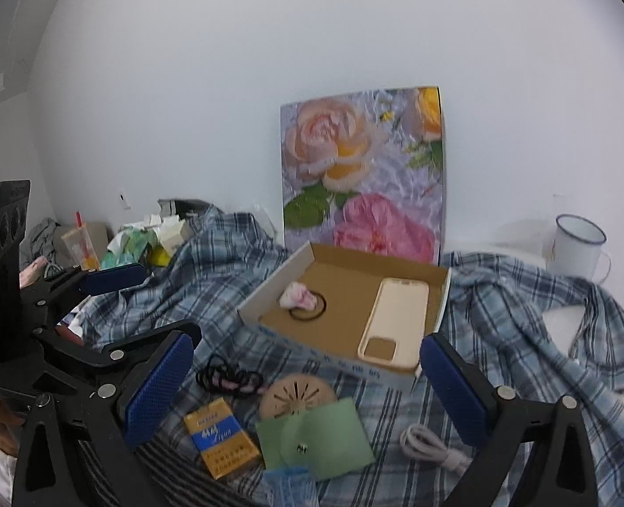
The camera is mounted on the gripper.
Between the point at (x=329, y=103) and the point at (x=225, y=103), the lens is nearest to the point at (x=329, y=103).
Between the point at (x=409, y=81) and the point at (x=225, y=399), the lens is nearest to the point at (x=225, y=399).
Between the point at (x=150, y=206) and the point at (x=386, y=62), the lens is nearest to the point at (x=386, y=62).
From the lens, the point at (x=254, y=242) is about 53.5 centimeters away.
